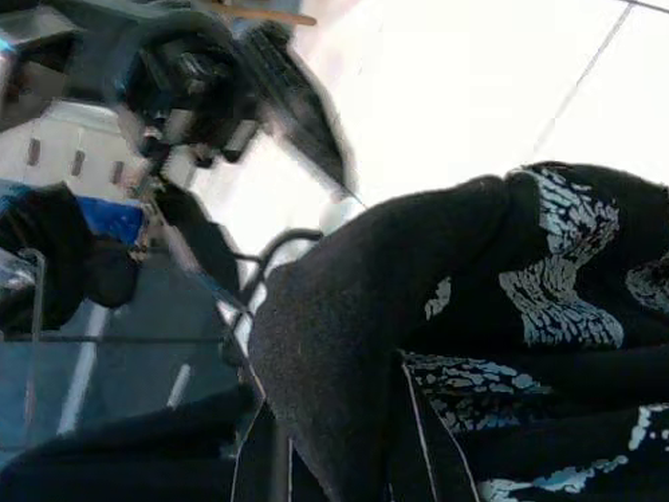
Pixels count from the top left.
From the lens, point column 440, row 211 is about 93 millimeters away.
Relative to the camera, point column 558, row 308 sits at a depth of 128 millimeters.
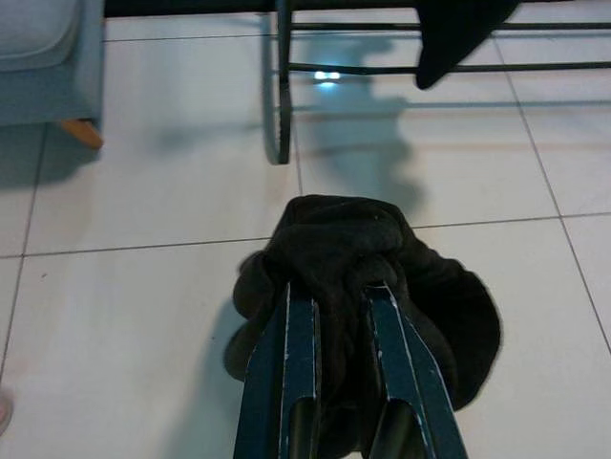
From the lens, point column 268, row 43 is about 1021 millimeters away.
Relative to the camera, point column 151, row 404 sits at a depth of 696 millimeters.
